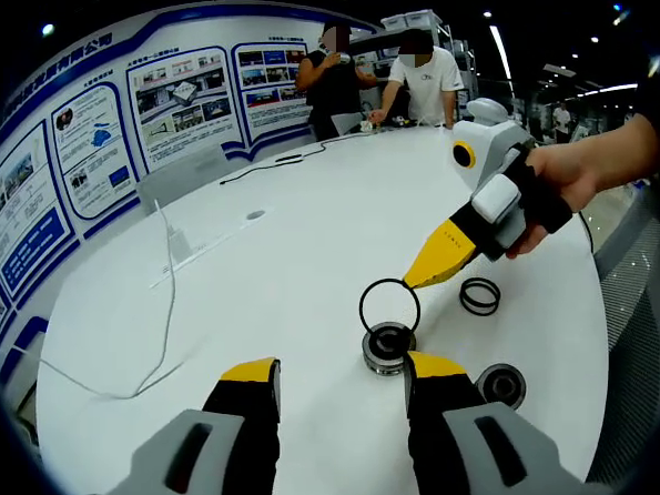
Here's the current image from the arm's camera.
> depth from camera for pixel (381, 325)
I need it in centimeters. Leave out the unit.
17.7
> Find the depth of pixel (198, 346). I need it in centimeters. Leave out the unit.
20.5
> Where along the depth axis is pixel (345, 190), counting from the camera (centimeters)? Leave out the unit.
49.2
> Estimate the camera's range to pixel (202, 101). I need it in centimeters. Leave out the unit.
152.2
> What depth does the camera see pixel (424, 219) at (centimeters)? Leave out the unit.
34.1
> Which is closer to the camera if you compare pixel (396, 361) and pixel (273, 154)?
pixel (396, 361)
